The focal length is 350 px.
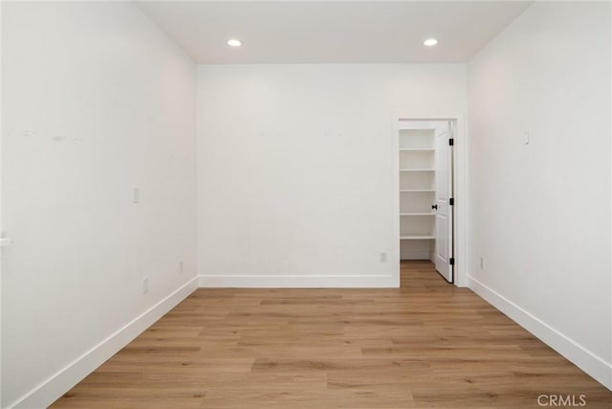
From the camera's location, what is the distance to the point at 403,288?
13.5 feet

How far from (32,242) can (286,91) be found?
309 cm

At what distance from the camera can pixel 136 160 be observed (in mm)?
2807

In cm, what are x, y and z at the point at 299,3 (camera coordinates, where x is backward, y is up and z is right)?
(-279, 163, -5)

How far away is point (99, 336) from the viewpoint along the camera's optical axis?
2.33 meters

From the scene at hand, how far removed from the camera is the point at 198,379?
2.14 meters

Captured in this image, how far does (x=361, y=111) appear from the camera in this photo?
4.16 metres

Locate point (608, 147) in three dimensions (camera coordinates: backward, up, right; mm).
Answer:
(-2045, 334, 1793)

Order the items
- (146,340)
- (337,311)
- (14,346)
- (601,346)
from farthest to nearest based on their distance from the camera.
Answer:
(337,311)
(146,340)
(601,346)
(14,346)

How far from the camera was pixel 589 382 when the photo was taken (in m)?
2.08

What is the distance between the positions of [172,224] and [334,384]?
2260 millimetres

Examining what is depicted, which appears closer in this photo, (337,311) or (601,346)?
(601,346)

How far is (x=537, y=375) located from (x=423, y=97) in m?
3.09

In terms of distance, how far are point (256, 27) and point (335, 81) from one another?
4.18ft

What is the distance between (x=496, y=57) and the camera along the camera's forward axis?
3.40 m

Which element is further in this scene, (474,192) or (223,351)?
(474,192)

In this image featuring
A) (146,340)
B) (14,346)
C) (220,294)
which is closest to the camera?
(14,346)

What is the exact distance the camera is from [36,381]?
5.96ft

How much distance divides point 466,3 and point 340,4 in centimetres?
101

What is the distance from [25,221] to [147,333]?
4.83 ft

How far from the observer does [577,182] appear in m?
2.29

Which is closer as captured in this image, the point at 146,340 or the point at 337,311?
the point at 146,340

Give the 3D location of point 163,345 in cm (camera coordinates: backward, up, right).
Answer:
(-263, -107, -109)
